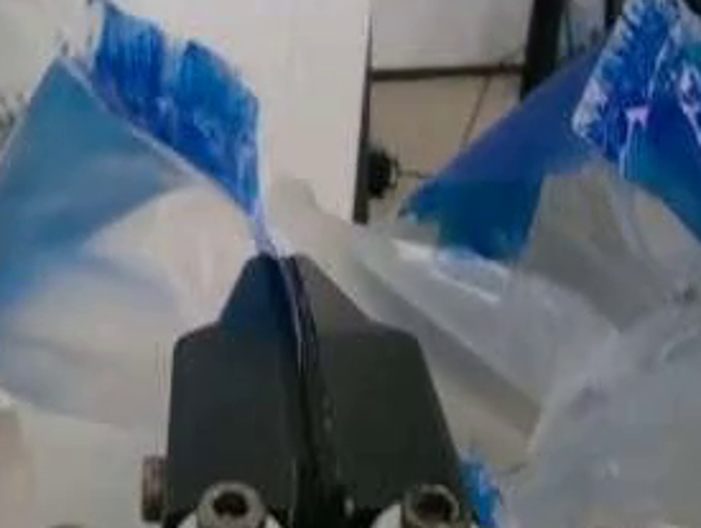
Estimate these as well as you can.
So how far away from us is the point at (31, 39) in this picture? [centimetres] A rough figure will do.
The point at (31, 39) sits about 46 centimetres away.
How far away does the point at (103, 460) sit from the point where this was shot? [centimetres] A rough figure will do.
Around 60 centimetres.
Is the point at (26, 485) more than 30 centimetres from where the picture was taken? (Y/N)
Y
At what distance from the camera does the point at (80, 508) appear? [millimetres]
Its depth is about 582 millimetres.
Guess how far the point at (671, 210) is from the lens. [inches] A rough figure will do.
10 inches from the camera.
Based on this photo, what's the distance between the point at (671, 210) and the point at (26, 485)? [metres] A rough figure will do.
Looks like 0.44 metres.
